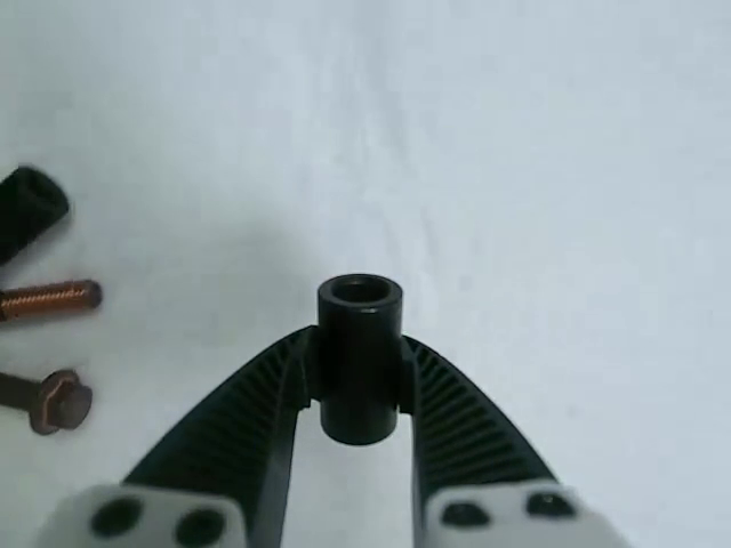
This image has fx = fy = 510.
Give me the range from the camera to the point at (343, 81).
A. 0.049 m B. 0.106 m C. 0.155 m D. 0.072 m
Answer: C
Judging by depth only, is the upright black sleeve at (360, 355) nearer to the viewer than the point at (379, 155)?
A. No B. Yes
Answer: B
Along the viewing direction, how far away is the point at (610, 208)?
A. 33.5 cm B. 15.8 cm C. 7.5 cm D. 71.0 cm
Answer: B
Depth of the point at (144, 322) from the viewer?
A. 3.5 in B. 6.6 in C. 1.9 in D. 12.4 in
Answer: B
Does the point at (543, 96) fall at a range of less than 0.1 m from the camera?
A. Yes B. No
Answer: B
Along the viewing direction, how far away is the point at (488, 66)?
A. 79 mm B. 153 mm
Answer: B
